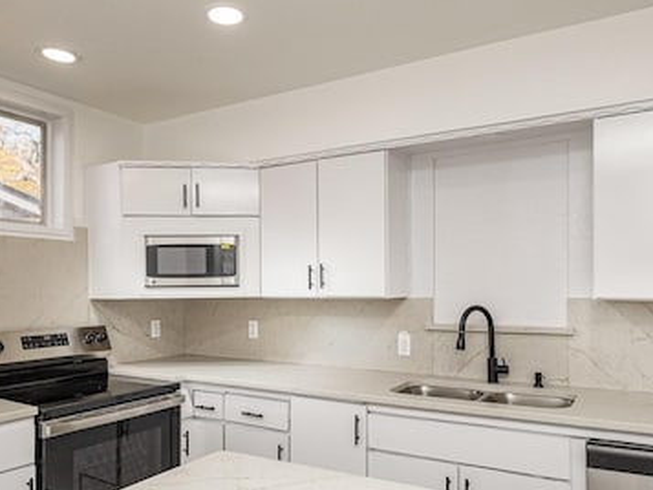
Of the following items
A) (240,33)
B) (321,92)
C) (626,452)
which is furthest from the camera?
(321,92)

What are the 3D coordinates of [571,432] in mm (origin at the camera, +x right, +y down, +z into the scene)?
(902, 693, 2147)

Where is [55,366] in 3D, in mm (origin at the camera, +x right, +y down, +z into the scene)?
(-1470, 661, 3103)

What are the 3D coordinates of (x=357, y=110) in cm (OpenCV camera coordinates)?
(16, -70, 318)

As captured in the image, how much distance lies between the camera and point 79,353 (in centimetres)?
328

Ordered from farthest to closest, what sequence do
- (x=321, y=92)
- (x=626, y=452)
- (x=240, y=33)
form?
(x=321, y=92)
(x=240, y=33)
(x=626, y=452)

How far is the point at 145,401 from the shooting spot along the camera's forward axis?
2.85m

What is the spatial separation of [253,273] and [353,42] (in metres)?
1.36

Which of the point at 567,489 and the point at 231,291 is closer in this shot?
the point at 567,489

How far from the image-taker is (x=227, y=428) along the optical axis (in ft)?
9.85

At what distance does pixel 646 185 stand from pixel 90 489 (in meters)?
2.67

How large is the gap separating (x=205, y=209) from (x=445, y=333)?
1.52 metres

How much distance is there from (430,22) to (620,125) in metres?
0.88

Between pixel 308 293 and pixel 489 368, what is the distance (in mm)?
1020

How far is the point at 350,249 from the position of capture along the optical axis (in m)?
3.10

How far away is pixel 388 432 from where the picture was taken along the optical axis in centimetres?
253

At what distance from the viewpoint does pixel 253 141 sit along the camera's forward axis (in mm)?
3556

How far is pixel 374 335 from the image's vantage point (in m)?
3.35

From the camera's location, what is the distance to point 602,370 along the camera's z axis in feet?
8.86

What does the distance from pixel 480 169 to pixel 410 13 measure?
3.07 ft

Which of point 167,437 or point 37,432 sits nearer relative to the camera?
point 37,432

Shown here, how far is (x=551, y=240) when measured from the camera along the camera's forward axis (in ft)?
9.53

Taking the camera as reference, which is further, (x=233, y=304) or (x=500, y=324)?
(x=233, y=304)
